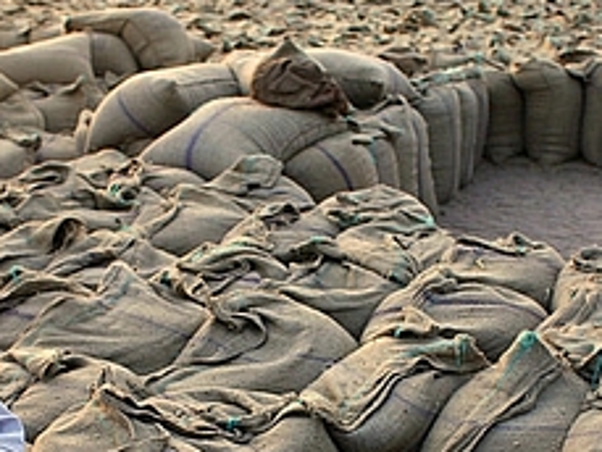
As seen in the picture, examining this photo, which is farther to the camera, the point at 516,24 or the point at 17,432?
the point at 516,24

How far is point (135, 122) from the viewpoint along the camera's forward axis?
5.43 metres

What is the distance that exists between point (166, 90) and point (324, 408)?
3361 mm

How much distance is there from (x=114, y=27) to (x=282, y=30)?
194cm

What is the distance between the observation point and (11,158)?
17.1ft

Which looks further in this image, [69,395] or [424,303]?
[424,303]

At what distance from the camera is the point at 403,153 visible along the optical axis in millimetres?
5572

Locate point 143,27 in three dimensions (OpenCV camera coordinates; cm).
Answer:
(-113, -141, 757)

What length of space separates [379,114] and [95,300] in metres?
3.05

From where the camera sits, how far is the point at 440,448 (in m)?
2.31

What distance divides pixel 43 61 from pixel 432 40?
340 centimetres

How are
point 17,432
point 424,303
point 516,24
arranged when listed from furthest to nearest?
point 516,24 > point 424,303 > point 17,432

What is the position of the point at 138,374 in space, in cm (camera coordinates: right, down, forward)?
(-43, 39, 270)

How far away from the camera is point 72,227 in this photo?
3.50 meters

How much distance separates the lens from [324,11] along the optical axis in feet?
38.5

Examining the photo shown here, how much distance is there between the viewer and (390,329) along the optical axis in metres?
2.73

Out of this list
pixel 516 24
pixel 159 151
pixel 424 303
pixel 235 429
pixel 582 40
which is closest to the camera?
pixel 235 429

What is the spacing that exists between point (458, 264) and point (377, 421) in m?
1.03

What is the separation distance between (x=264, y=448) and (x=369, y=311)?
0.89 meters

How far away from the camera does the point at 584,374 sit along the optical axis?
8.18ft

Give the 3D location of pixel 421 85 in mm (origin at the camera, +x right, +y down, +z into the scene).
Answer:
(758, -872, 6599)

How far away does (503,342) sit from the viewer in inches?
110

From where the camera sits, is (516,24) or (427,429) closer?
(427,429)
